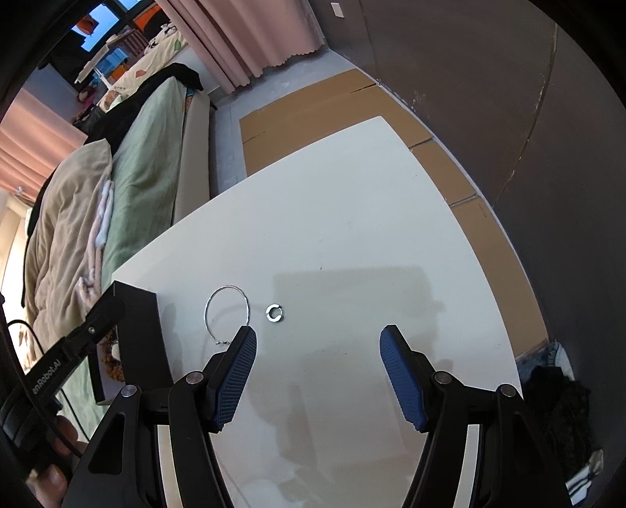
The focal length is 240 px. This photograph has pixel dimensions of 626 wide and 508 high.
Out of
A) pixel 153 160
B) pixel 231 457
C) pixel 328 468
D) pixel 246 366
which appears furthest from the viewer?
pixel 153 160

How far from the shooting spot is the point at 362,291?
0.16 metres

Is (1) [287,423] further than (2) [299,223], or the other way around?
(2) [299,223]

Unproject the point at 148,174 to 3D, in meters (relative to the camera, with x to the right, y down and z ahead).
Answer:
(-0.428, -0.241, 0.470)

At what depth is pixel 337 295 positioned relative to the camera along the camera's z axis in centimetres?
16.3

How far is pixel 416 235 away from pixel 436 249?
1.7 cm

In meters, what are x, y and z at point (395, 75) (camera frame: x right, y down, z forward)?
(0.292, -0.715, 0.640)

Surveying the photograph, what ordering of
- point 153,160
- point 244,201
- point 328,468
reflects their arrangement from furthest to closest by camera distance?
point 153,160
point 244,201
point 328,468

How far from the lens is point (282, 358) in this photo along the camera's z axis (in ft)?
0.54

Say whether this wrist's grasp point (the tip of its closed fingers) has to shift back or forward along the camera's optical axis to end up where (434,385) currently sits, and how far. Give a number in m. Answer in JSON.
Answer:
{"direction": "back", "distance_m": 0.060}

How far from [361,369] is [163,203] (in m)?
0.59

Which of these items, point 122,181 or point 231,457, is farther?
point 122,181

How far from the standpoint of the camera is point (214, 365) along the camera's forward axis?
8.3 centimetres

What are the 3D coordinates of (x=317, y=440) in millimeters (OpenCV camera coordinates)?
(1, 119, 136)

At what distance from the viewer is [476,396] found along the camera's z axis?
0.212 feet

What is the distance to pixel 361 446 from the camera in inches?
4.95

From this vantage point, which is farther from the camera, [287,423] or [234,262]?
[234,262]

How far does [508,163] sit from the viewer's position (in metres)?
0.38

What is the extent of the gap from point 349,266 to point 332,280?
0.050 ft

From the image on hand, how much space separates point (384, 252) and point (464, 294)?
0.201 ft

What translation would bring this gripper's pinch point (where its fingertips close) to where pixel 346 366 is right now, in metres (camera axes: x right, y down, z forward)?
(0.018, 0.027, 0.018)

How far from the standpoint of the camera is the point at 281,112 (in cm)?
93.9

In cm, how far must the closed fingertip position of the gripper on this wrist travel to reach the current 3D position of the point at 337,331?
3.0

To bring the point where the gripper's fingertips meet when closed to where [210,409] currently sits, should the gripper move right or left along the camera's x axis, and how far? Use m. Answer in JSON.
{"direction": "left", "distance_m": 0.036}

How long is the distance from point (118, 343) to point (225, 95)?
1.60 meters

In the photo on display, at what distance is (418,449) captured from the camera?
11.2 cm

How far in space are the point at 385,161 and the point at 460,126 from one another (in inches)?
21.68
